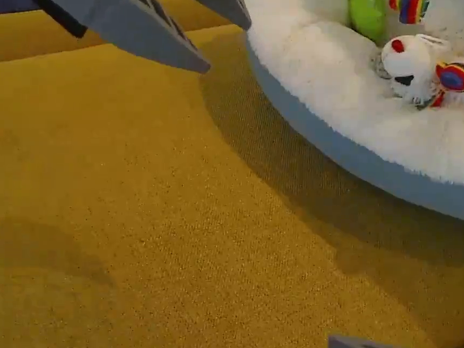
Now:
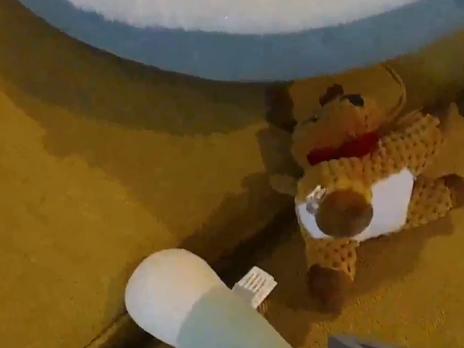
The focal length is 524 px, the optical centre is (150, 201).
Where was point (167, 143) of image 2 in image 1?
[430, 271]
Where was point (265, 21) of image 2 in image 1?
out of view
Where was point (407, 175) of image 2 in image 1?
out of view
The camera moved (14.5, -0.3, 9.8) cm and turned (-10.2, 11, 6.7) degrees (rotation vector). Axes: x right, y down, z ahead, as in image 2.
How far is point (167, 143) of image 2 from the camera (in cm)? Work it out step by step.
Match in image 1: (430, 271)
Lens distortion: too large to triangulate
Depth ≈ 39.2 cm
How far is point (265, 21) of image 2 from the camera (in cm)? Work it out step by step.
Match in image 1: out of view, so can't triangulate
Depth ≈ 29.5 cm
